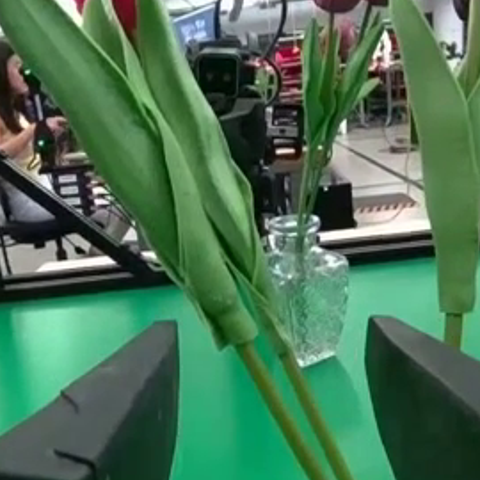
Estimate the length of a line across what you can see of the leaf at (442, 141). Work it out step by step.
Physical size: about 9.3 cm
Edges: (420, 9), (471, 309)
Apparent size = sqrt((471 - 420)^2 + (309 - 9)^2) = 304 px
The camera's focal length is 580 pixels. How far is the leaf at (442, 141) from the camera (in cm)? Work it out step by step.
Distance from the camera = focal length * physical size / apparent size = 580 * 9.3 / 304 = 17.7 cm
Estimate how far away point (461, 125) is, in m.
0.17
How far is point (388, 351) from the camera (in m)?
0.09
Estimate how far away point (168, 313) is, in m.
0.70
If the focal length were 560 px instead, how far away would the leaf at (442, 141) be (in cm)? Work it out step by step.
Distance from the camera = focal length * physical size / apparent size = 560 * 9.3 / 304 = 17.1 cm
